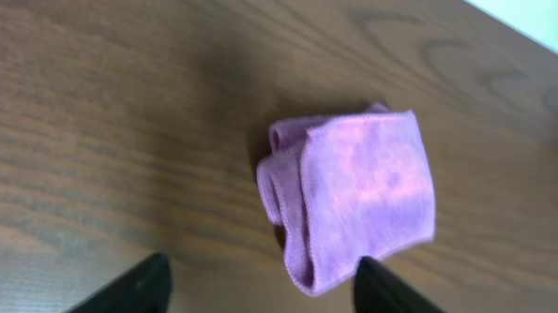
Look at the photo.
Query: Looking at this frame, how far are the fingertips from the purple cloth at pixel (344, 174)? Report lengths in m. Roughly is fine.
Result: 0.14 m
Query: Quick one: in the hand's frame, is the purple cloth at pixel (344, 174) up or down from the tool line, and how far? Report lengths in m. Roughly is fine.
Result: down: 0.03 m
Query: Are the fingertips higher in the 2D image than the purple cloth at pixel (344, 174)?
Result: no
